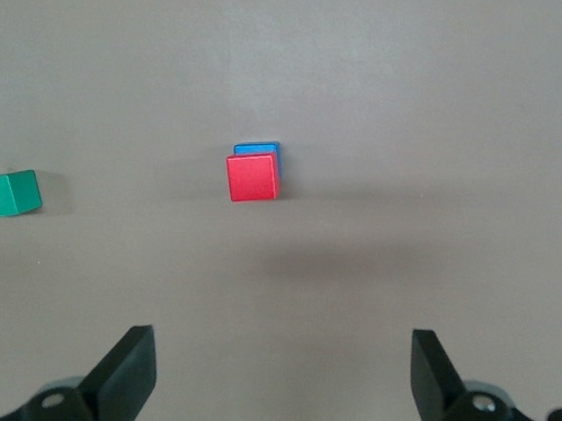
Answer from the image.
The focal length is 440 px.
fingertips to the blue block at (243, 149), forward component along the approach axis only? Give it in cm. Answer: 35.5
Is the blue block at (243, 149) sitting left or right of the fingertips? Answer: left
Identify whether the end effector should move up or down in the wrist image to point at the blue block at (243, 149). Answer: up
